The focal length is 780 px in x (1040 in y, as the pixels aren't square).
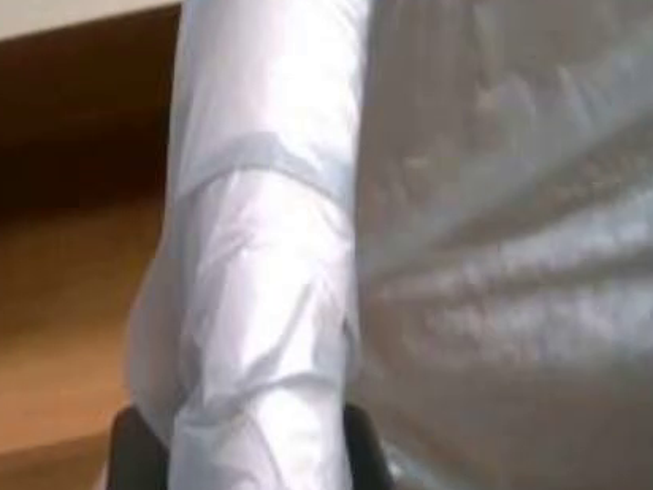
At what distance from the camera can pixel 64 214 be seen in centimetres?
61.2

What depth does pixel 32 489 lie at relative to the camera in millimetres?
486

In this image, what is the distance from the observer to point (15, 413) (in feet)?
1.55

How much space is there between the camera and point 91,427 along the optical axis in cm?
47.0

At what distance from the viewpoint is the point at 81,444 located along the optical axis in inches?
18.34

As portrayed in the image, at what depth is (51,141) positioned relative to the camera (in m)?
0.68

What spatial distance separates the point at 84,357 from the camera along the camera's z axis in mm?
509
